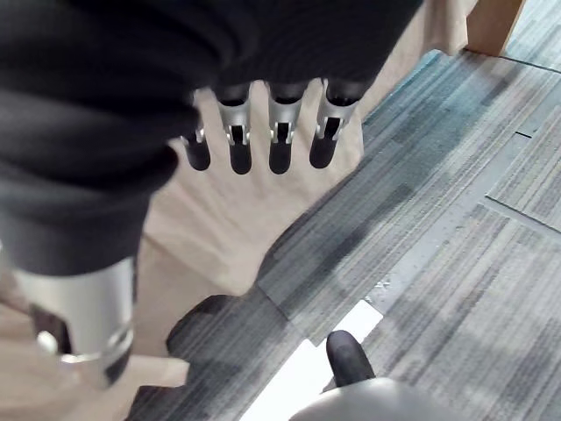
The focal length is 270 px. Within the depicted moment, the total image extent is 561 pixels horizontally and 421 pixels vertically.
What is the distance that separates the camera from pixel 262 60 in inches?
2.49

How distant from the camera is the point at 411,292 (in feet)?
1.77

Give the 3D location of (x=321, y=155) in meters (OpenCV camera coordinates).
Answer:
(0.028, -0.042, 0.163)

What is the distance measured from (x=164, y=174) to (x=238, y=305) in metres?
0.59

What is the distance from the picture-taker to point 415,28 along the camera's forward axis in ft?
1.27

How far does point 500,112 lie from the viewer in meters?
0.67

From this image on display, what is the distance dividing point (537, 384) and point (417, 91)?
2.314 feet

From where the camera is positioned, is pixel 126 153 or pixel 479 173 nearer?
pixel 126 153

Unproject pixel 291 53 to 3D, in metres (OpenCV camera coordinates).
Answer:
(0.004, -0.040, 0.063)

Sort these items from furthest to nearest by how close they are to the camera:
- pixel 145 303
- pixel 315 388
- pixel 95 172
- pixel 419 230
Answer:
pixel 419 230 > pixel 315 388 > pixel 145 303 > pixel 95 172

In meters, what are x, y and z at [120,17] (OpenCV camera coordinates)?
(-0.022, -0.030, 0.040)

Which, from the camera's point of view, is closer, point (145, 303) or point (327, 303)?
point (145, 303)

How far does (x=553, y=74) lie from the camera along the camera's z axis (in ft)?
2.21

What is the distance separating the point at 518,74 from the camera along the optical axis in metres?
0.70

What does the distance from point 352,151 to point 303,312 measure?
340mm

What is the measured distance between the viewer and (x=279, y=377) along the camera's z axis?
53.3 centimetres

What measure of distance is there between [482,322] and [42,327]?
2.029 feet

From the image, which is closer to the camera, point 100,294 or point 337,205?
point 100,294

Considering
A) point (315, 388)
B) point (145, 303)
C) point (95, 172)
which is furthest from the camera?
point (315, 388)

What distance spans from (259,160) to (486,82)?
0.75m

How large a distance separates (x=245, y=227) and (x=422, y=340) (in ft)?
1.29

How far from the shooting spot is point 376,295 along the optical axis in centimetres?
55.4

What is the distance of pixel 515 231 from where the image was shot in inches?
21.26
